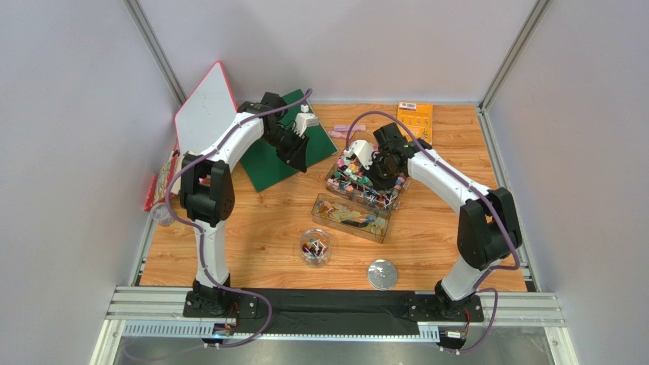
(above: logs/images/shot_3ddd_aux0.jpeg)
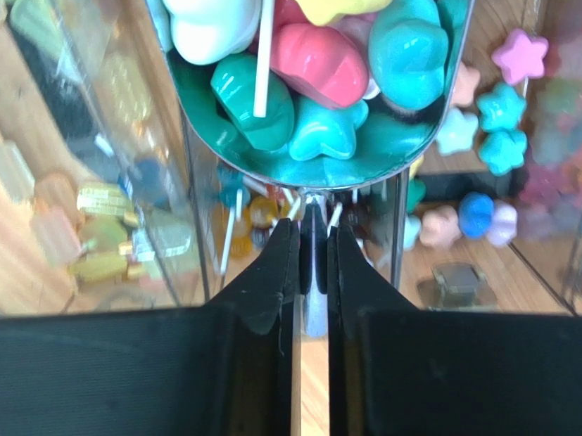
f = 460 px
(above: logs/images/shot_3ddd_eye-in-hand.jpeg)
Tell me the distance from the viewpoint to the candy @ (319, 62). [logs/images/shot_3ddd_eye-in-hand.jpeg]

About 10.3cm

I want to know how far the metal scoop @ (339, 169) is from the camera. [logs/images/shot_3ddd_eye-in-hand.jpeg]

About 11.5cm

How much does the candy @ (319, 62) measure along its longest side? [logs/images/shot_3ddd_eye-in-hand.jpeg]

About 2.4cm

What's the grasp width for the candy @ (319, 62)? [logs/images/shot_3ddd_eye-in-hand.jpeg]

About 1.6cm

